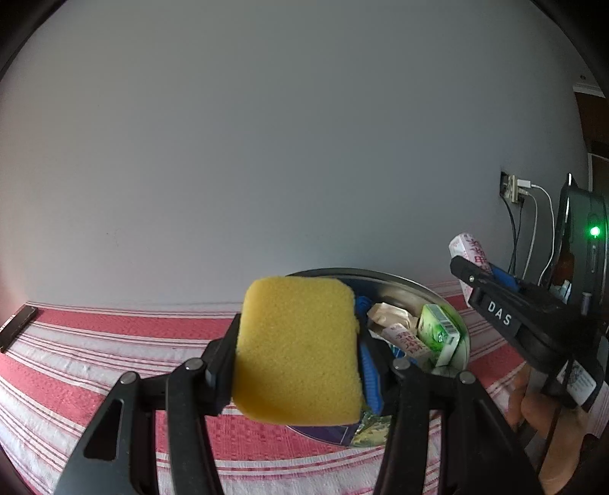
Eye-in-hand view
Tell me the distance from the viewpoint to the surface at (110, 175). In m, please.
The surface at (110, 175) sits about 0.277 meters away.

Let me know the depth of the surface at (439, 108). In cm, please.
Somewhere near 30.8 centimeters.

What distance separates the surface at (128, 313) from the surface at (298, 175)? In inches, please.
approx 15.1 inches

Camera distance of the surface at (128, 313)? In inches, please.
I'd estimate 13.1 inches.

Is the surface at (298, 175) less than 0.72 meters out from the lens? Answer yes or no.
Yes

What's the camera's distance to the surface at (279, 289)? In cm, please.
Looks like 9.9 centimeters.

